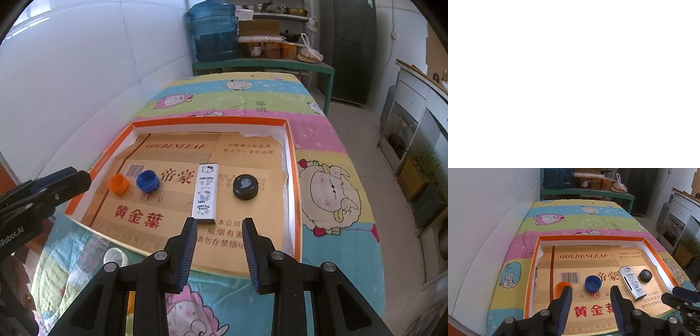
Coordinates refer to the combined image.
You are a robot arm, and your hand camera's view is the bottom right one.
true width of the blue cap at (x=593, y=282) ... 0.031 m
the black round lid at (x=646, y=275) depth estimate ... 0.253 m
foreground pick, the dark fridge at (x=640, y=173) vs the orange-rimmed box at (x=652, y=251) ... the orange-rimmed box
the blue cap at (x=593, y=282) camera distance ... 0.226 m
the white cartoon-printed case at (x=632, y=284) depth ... 0.231 m
